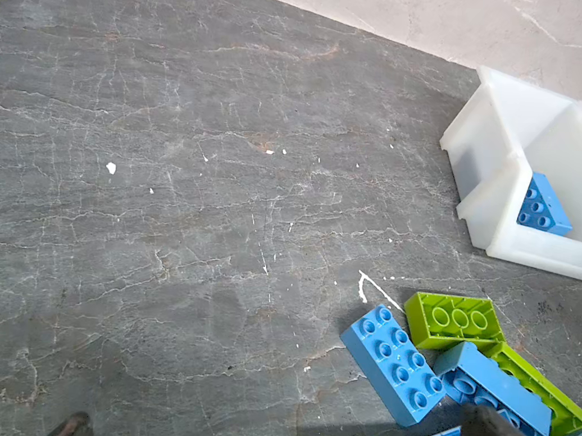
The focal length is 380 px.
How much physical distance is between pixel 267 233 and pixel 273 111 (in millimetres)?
137

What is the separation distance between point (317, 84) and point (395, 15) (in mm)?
223

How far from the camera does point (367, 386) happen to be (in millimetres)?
243

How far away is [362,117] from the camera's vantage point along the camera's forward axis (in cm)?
41.0

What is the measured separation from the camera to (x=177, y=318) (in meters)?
0.23

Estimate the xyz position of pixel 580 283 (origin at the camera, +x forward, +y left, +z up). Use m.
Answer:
(0.367, -0.278, -0.059)

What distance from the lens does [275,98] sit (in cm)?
38.3

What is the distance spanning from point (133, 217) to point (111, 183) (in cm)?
3.2

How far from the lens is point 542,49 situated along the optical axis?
0.58 m

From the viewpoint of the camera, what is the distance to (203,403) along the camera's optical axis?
20.9cm

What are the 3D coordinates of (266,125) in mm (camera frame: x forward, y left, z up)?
(357, 24, 82)

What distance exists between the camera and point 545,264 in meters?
0.32

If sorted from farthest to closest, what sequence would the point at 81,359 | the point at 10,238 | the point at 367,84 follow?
the point at 367,84
the point at 10,238
the point at 81,359

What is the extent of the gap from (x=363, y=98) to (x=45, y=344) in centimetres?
36.9

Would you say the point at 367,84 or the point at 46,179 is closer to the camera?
the point at 46,179

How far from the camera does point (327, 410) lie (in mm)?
227

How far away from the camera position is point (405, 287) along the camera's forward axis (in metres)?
0.30

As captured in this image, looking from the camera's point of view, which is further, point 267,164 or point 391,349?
point 267,164

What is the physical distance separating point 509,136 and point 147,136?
11.81 inches

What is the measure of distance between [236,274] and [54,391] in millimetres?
119

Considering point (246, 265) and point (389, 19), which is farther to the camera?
point (389, 19)

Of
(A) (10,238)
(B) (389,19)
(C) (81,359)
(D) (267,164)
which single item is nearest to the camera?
(C) (81,359)

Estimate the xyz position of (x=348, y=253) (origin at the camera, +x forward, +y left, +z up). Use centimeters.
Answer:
(30.1, -4.5, -2.6)
